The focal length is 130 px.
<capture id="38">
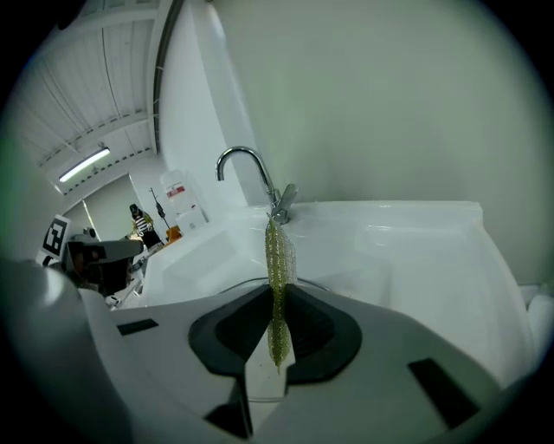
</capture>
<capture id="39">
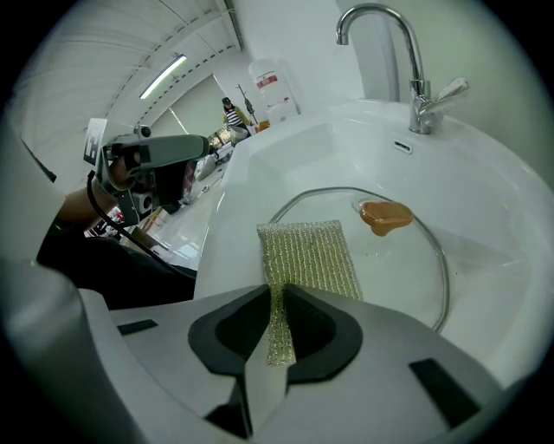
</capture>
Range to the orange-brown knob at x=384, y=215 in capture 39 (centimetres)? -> 12.8 cm
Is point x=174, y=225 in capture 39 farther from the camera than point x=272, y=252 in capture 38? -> yes
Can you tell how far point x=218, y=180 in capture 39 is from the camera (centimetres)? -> 298.0 cm
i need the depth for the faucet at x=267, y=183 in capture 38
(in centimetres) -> 37.2 cm
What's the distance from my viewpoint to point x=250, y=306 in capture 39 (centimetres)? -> 7.6 cm
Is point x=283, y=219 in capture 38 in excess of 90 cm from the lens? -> no
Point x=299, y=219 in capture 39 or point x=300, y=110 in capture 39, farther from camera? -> point x=300, y=110 in capture 39
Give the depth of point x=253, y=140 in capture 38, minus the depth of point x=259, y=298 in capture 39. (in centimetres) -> 51.2 cm
